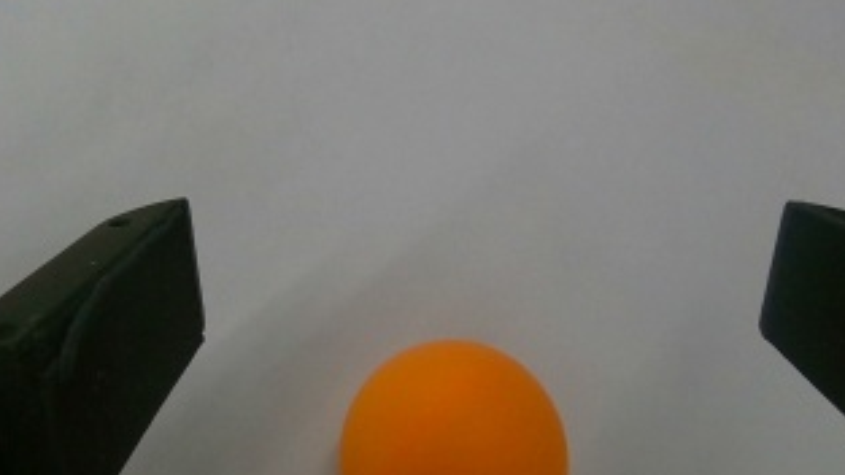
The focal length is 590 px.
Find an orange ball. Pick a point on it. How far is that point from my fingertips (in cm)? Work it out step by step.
Where the fingertips would meet: at (470, 223), depth ≈ 11.2 cm
Orange ball: at (452, 449), depth ≈ 9.2 cm
Ahead = object depth - fingertip depth = 9.2 - 11.2 = -2.0 cm
Right of the fingertips ≈ -0.5 cm
Down from the fingertips ≈ 3.5 cm
Total distance = √(ahead² + right² + down²) = √((-2.0)² + (-0.5)² + 3.5²) = 4.1 cm
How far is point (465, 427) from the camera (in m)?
0.093
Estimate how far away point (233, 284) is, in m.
0.133
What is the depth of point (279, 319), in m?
0.131
